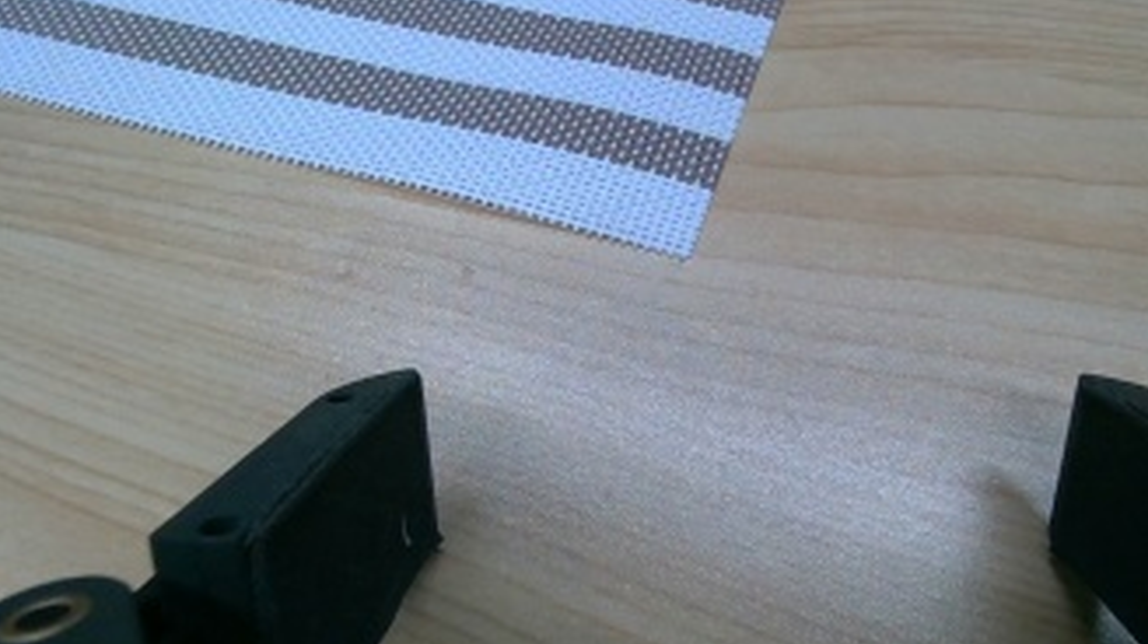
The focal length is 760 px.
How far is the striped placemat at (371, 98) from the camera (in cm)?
14.0
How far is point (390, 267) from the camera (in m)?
0.121
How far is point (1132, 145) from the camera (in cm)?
13.5
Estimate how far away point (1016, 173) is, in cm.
13.1
